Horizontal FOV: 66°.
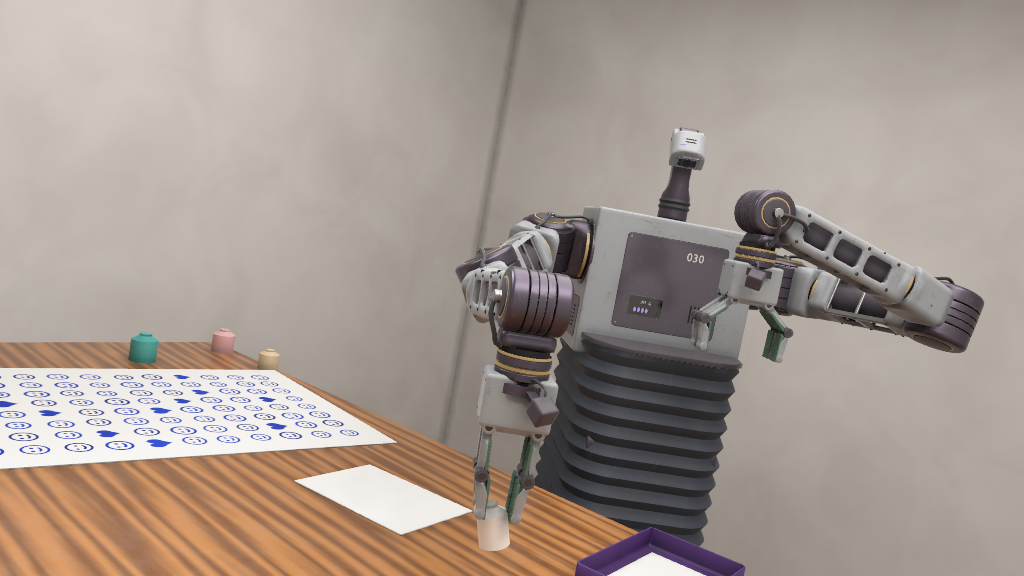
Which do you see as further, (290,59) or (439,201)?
(439,201)

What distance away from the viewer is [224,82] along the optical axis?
102.41 inches

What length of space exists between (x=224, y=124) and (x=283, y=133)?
8.98 inches

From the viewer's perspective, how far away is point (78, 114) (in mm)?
2284

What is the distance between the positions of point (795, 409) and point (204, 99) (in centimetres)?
224.1

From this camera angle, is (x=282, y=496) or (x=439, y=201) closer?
(x=282, y=496)

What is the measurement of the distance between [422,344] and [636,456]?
2152 millimetres

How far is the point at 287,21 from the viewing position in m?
2.732

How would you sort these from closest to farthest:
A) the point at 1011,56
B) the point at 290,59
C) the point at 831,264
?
the point at 831,264 → the point at 1011,56 → the point at 290,59

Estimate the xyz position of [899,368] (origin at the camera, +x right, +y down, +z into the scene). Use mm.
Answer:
(1242, 258, 2524)

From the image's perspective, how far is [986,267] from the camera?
7.827 ft

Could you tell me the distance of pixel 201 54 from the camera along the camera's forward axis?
8.284ft

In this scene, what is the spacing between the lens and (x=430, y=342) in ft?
11.748

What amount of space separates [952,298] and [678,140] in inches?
22.40

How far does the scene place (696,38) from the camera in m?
3.036

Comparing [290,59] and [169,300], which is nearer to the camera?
[169,300]

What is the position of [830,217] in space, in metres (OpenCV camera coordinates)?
(1.086, -0.240, 2.684)

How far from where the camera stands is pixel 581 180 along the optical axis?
131.54 inches

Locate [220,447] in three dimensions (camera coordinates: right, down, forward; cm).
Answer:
(-46.6, 25.5, 126.0)

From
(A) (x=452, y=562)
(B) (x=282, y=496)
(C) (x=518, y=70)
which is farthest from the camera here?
(C) (x=518, y=70)

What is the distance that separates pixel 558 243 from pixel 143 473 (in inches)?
31.77

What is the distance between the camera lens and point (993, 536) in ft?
7.674

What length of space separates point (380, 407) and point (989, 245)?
2.359m
